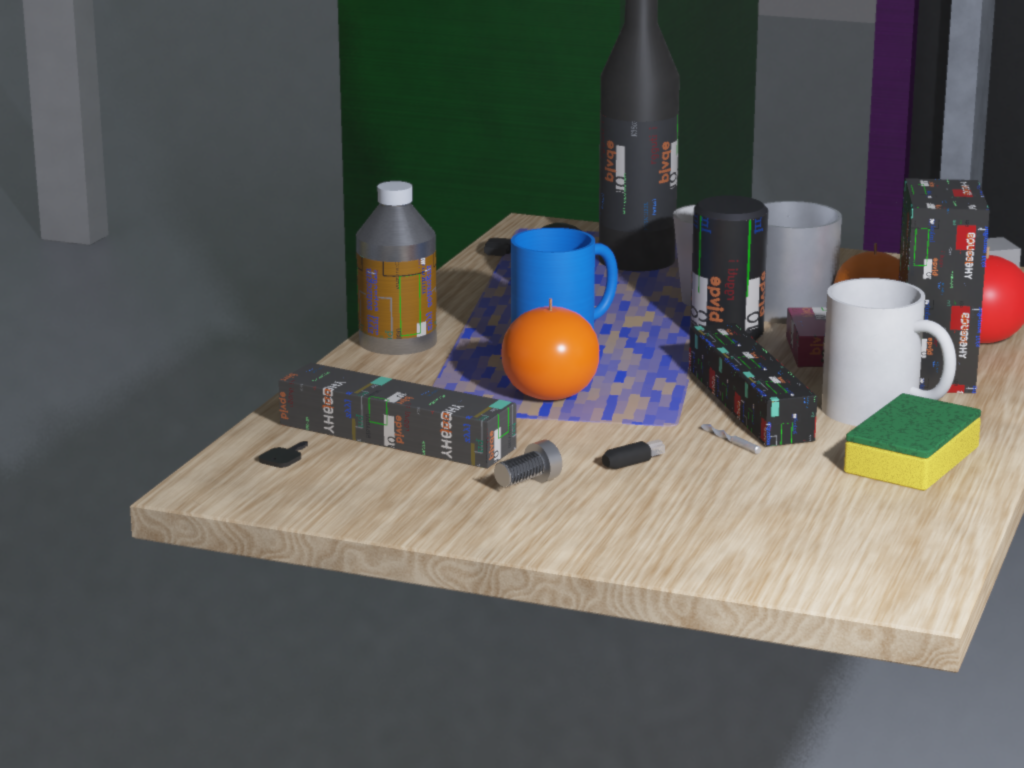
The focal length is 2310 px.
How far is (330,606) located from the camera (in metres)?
3.081

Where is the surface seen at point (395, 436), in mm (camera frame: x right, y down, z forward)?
(-92, 42, 1828)

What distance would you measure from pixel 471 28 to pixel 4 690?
1.288m

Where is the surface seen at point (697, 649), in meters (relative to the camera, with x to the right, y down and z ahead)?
(0.238, 0.341, 2.962)

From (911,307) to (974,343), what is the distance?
0.109 meters

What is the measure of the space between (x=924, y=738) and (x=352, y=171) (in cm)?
143.8

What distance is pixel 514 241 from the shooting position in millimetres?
2001

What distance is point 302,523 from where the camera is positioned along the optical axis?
170.0cm

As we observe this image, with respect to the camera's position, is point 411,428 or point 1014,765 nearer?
point 411,428

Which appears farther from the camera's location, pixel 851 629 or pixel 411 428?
pixel 411 428

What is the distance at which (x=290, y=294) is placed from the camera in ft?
14.105

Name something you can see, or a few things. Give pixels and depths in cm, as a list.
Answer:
- box (753,384): 185.2 cm
- bottle (396,276): 201.1 cm

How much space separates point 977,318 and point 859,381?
132mm

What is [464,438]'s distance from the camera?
179.6cm

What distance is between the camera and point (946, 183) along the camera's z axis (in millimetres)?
1960

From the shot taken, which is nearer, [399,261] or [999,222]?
[399,261]

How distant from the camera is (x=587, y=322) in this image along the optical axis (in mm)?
1921

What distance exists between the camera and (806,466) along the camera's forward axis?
5.902ft
